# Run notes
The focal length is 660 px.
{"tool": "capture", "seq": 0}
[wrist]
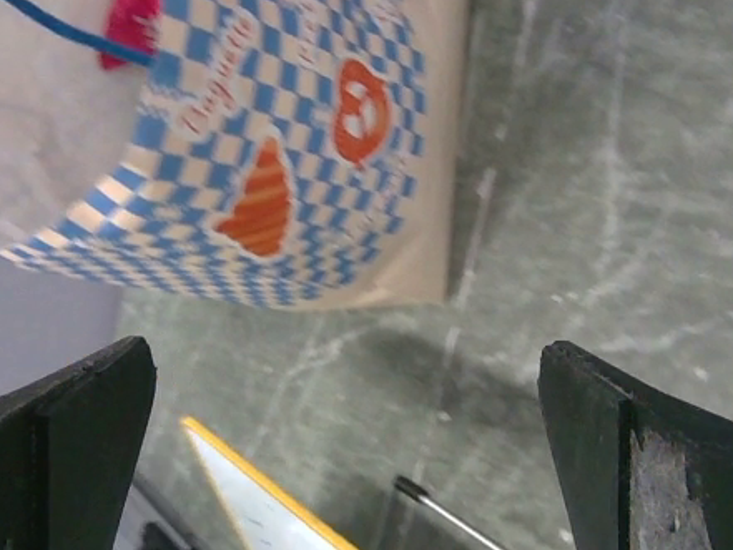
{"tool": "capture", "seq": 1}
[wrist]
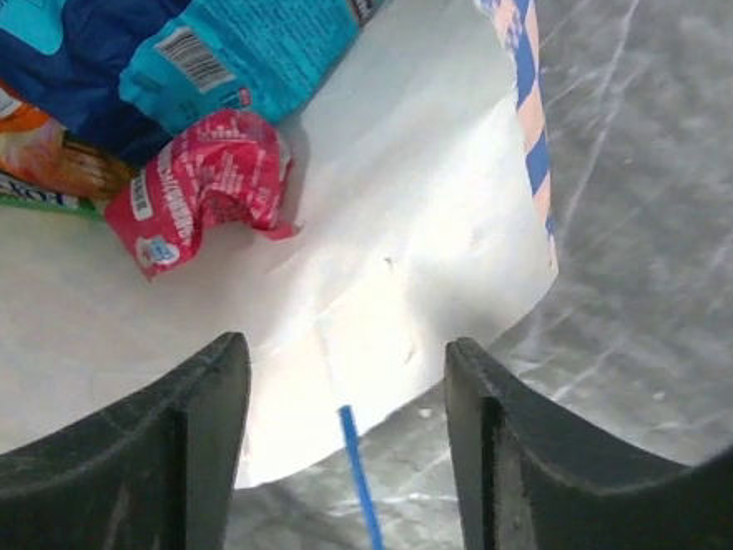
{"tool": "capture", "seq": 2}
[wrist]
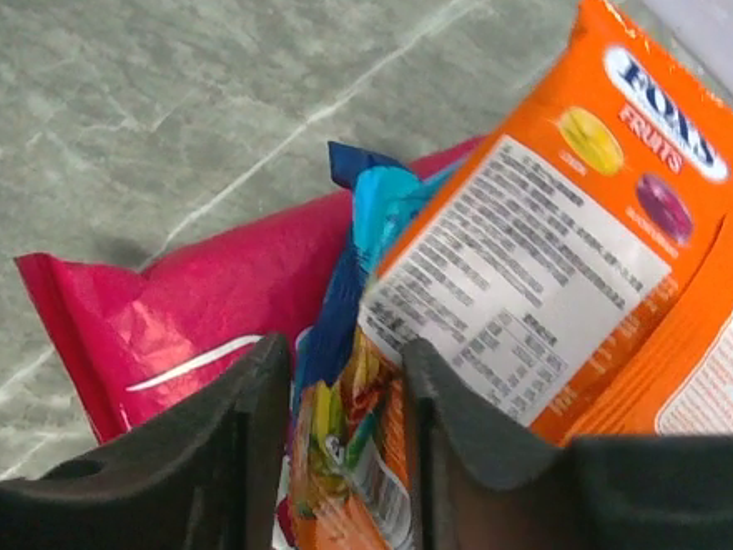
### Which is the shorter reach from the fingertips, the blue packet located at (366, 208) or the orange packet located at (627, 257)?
blue packet

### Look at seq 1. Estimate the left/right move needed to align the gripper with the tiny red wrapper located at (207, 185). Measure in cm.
left by 6.6

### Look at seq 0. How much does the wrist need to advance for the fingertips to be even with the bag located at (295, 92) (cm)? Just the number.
15.5

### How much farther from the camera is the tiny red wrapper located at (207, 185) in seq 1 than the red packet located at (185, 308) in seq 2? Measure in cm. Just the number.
10.2

